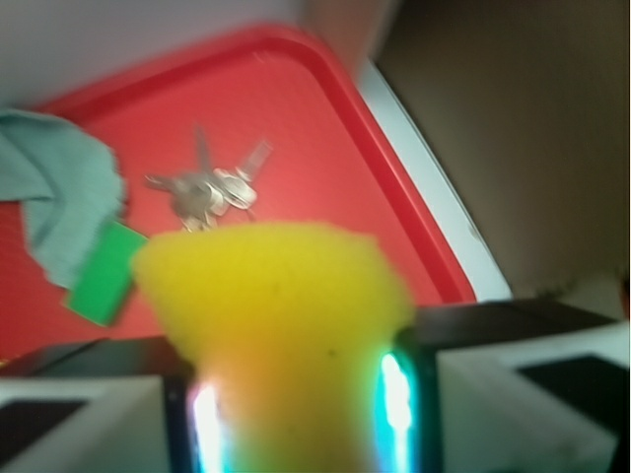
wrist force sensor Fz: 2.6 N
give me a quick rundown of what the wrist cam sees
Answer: The camera is looking down at a red tray with a bunch of keys, a crumpled grey-green cloth and a small green block on it. A blurry yellow object fills the bottom centre, between the dark gripper fingers. Outside the tray on the right there's a white edge and a brownish surface.
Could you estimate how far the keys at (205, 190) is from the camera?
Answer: 0.232 m
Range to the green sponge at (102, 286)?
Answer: 0.201 m
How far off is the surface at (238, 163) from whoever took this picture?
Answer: 0.242 m
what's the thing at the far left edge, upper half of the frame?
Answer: A grey-green cloth
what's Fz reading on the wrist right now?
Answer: Fz is reading 2.6 N.
